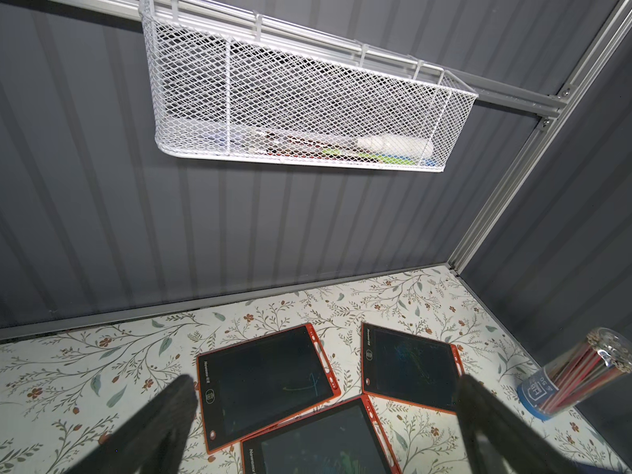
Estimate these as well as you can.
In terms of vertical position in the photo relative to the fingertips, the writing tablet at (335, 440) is further down.
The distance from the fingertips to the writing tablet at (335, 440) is 40.8 centimetres.
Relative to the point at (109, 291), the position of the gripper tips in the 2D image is lower.
